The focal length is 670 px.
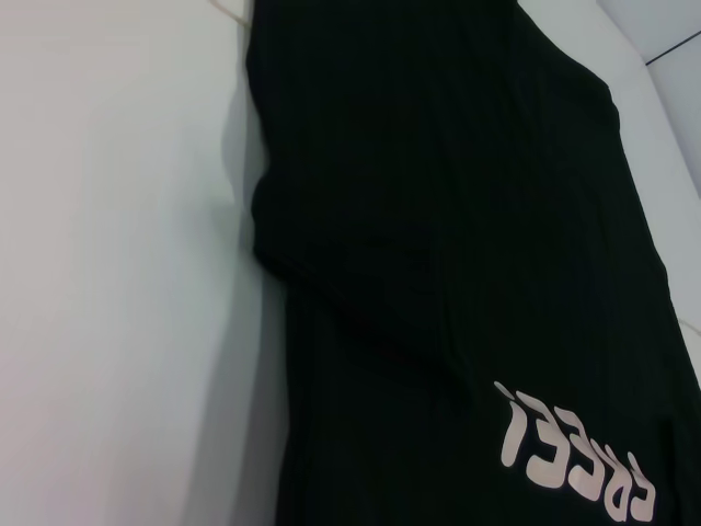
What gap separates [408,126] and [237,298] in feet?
0.630

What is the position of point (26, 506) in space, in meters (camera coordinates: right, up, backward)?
(-0.078, -0.060, -0.168)

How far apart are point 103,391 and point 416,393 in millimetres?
131

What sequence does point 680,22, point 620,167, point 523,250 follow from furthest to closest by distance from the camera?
point 680,22
point 620,167
point 523,250

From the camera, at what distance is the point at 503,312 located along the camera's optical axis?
0.394 metres

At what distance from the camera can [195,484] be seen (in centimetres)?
20.4

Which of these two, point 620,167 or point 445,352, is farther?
point 620,167

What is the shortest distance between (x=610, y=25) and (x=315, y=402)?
95.8 cm

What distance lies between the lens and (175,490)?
0.199 meters

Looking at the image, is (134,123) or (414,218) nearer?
(134,123)

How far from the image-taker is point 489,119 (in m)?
0.488

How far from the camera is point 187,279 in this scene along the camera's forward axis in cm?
23.4

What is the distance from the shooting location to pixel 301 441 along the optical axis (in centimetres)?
23.3

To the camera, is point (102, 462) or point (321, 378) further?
point (321, 378)

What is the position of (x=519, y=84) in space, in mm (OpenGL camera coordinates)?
(149, 153, -564)

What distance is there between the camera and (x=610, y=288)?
535 millimetres

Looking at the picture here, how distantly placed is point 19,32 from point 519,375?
0.960 ft

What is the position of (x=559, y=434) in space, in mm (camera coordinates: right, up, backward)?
(117, -91, -363)

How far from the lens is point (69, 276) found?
202 mm

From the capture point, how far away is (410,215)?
359 millimetres

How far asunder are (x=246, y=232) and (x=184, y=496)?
105 mm

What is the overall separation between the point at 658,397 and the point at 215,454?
1.369 ft

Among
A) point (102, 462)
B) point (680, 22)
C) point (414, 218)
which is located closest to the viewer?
point (102, 462)
